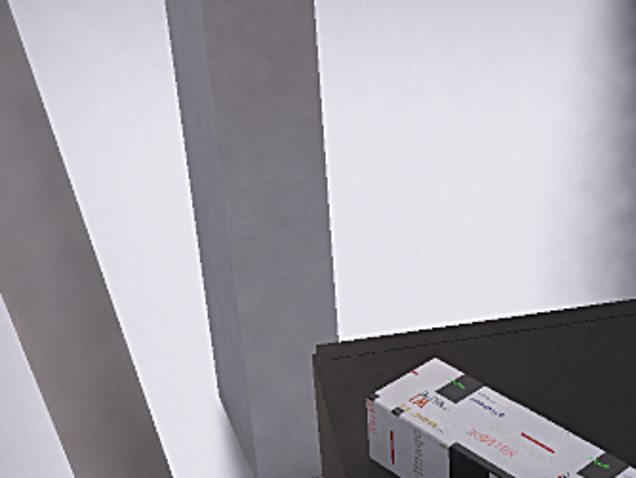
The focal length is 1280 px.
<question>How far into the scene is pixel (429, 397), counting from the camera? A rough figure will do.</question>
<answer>~605 mm</answer>
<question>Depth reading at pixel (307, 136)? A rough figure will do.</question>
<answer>~2052 mm</answer>
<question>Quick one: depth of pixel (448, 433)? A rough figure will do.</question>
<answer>~580 mm</answer>
